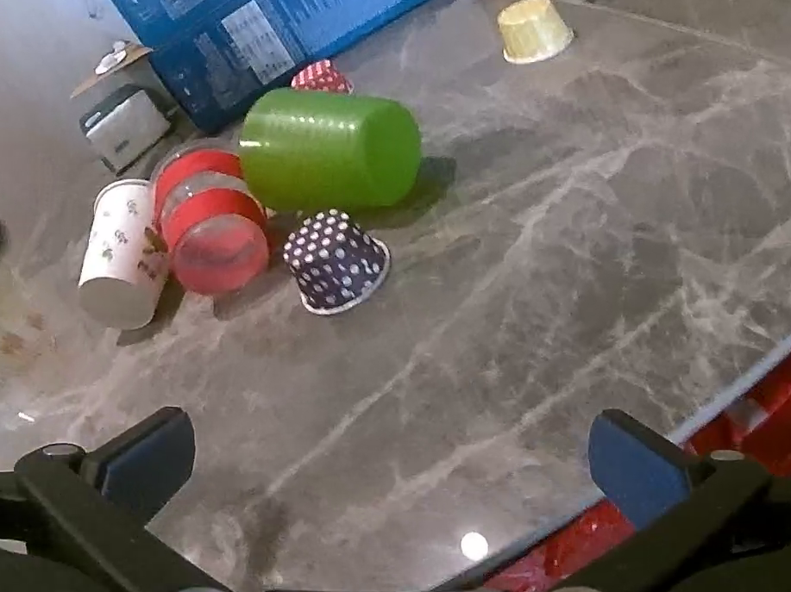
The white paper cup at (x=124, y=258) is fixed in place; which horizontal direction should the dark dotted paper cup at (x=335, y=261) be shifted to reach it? Left
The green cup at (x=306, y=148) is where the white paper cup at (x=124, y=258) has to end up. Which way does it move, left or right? Right
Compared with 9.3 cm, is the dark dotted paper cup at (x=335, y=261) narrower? Yes
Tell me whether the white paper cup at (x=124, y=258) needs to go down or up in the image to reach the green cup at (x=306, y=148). Up
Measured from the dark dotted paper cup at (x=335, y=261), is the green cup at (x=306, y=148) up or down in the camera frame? Up
